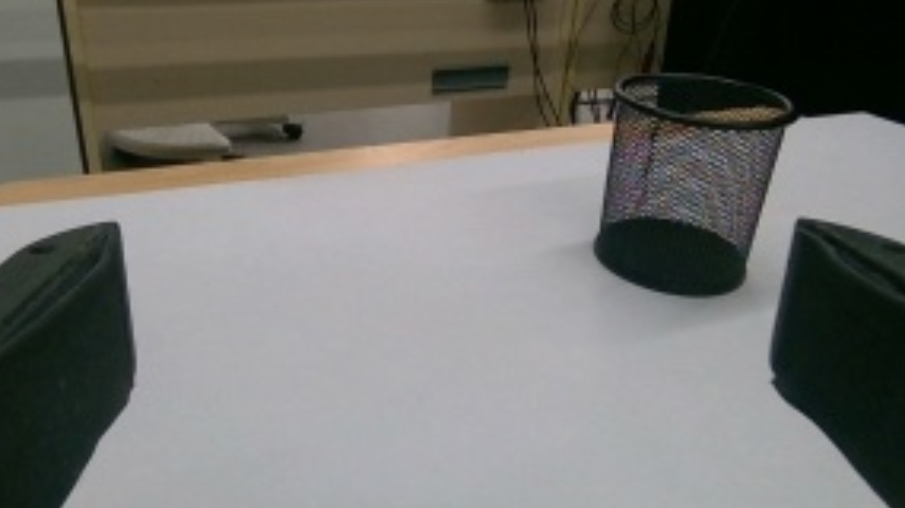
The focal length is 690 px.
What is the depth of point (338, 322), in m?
0.333
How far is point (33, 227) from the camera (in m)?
0.413
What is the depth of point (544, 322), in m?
0.339
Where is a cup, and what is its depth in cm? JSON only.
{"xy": [693, 182], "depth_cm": 34.0}
